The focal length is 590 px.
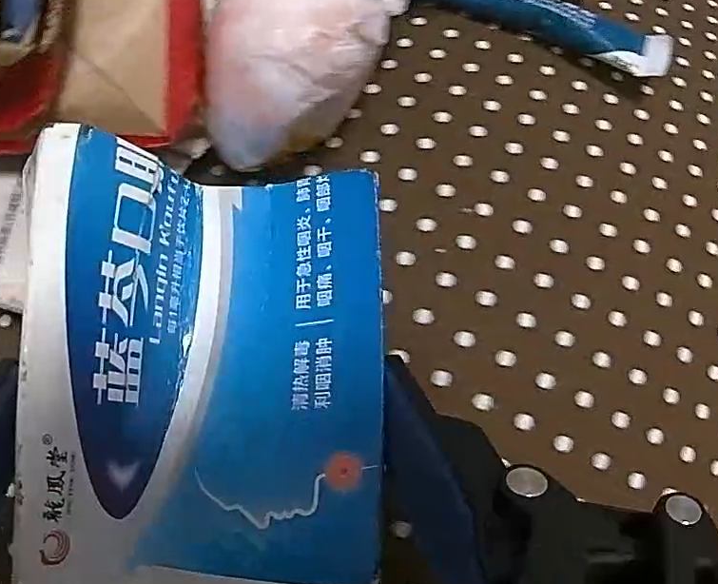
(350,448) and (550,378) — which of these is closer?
(350,448)

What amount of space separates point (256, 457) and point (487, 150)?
10.7cm

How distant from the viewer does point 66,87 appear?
0.118 metres

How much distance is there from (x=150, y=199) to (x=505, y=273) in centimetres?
9.1

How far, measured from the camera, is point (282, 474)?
0.337 ft

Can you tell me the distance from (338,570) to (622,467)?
76mm

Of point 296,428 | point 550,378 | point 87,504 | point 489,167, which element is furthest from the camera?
point 489,167

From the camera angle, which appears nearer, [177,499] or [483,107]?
[177,499]

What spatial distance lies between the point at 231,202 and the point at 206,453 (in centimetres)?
5.4

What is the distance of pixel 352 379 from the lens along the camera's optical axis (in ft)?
0.352

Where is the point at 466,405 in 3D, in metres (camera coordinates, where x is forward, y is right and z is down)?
(0.136, 0.026, 0.027)

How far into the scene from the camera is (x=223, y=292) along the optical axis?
0.116 metres

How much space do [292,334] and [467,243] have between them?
0.062 metres

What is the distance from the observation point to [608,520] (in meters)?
0.081

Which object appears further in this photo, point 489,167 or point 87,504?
point 489,167

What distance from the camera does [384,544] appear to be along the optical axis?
0.125 metres

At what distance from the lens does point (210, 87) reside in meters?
0.130

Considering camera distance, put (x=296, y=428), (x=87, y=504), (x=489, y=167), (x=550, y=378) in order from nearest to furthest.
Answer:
(x=87, y=504), (x=296, y=428), (x=550, y=378), (x=489, y=167)

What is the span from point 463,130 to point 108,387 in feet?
0.399

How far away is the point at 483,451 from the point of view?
0.295 feet

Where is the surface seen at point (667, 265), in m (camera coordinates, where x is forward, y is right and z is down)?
(0.151, 0.089, -0.004)

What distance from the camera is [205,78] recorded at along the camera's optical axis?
0.431 ft

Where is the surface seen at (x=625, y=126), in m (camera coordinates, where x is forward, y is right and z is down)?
(0.167, 0.087, -0.047)
